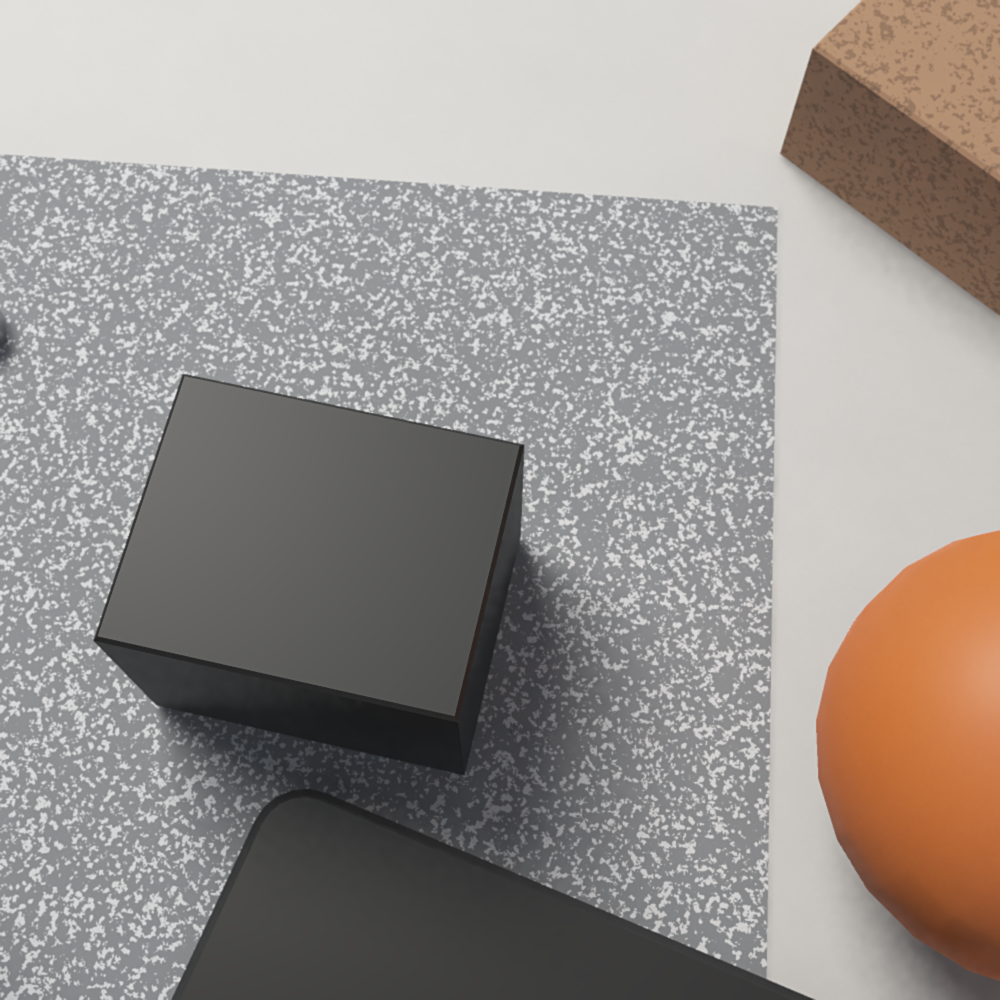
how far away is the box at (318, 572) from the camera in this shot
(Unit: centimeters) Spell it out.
Twenty-six centimetres
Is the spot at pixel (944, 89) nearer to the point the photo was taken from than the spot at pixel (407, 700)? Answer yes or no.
No
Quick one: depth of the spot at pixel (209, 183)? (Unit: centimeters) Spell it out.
Thirty-five centimetres
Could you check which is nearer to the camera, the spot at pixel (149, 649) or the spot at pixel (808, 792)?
The spot at pixel (149, 649)
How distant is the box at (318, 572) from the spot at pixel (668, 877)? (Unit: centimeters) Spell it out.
Ten centimetres
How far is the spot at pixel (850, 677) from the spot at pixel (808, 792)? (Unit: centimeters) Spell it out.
Five centimetres
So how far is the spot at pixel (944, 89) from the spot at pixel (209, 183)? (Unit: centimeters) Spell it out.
Seventeen centimetres
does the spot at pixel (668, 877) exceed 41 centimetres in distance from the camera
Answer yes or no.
No
